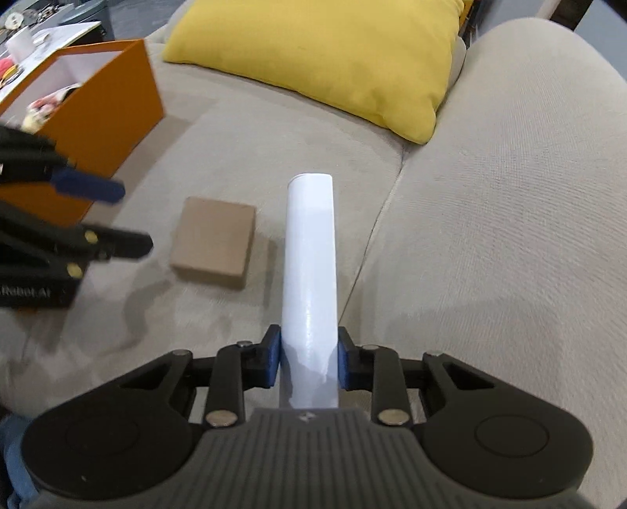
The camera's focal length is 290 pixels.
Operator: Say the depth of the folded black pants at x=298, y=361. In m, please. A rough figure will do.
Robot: Not in view
Operator: Locate a long white box and estimate the distance from the camera (m).
Robot: x=310, y=270, 0.13m
Operator: The sofa backrest at x=510, y=196 closer than 0.095m to the lens?
Robot: No
Operator: How far apart, point to point, are the spot at pixel x=362, y=106 and the orange storage box at x=98, y=114? In m, please. A rough figure will do.
Robot: Approximately 0.31m
Operator: Give a pixel on a brown box, and its distance along the optical axis in m.
Robot: x=214, y=241, 0.22m
